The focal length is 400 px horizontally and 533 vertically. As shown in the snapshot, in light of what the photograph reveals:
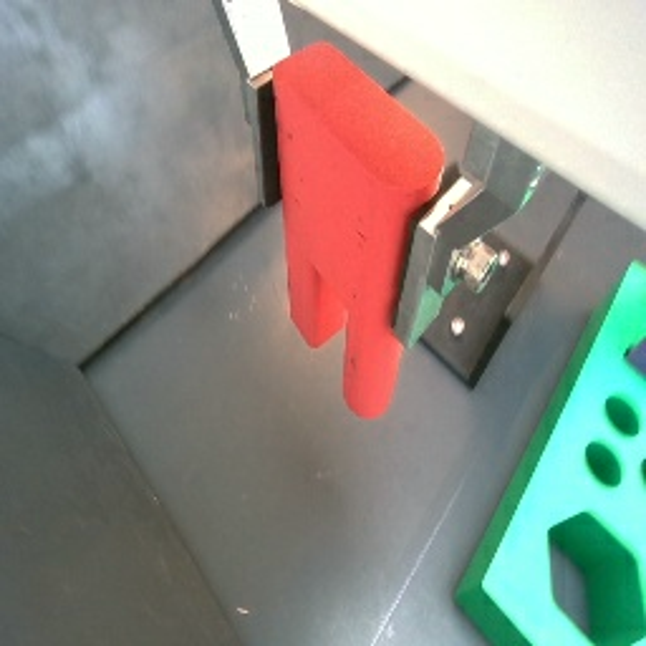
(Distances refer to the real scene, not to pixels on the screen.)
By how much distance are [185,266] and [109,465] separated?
0.138 m

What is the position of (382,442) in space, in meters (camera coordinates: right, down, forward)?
(0.049, 0.064, 0.289)

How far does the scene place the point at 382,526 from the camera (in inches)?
10.41

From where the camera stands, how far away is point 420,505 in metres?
0.270

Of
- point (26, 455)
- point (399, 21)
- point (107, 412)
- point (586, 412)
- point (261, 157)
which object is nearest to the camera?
point (399, 21)

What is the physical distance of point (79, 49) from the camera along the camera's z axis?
29.6 cm

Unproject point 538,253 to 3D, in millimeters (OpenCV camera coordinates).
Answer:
(209, -51, 367)

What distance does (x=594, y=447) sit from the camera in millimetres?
245

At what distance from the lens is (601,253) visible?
14.55 inches

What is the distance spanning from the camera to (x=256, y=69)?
140 mm

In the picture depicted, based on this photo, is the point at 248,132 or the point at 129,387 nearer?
the point at 129,387

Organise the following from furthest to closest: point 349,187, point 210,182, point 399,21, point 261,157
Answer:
point 210,182 > point 261,157 > point 349,187 > point 399,21

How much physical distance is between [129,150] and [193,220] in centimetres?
6.3

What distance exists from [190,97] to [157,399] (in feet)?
0.637

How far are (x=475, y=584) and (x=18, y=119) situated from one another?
374 millimetres

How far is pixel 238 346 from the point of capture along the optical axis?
320mm

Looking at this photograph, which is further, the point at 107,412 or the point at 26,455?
the point at 107,412

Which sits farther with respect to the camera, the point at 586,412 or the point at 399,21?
the point at 586,412

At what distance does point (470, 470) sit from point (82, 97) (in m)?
0.356

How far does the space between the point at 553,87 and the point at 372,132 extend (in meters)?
0.065

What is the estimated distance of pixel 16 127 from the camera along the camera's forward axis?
0.277 meters

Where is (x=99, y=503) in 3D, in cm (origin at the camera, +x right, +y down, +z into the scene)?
(-12.8, 7.9, 23.2)

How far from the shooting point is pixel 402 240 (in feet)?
0.401
